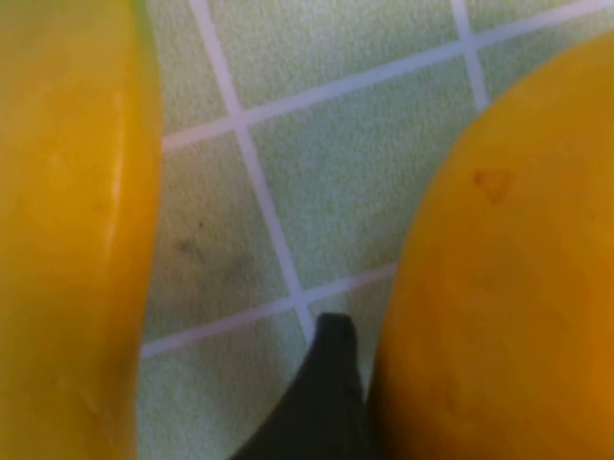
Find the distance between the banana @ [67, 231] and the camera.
~8.6 centimeters
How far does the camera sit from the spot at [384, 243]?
~12.1 centimeters
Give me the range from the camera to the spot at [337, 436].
~7.0 centimeters
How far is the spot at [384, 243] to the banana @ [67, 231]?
~6.3 centimeters
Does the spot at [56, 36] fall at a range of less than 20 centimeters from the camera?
Yes
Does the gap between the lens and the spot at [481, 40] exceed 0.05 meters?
Yes
